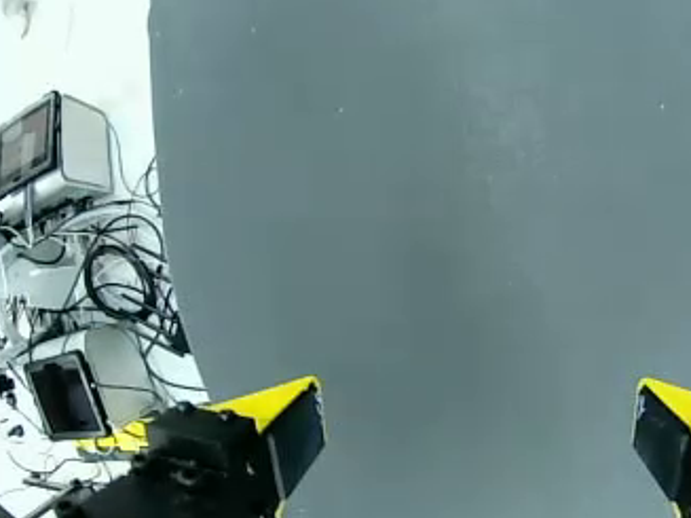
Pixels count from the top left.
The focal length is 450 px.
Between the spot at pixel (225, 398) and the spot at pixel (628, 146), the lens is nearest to the spot at pixel (628, 146).
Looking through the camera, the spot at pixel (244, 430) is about 9.1 centimeters away.
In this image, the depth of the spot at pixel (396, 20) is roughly 31.0 centimeters.
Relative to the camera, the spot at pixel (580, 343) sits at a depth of 29.5 centimeters.
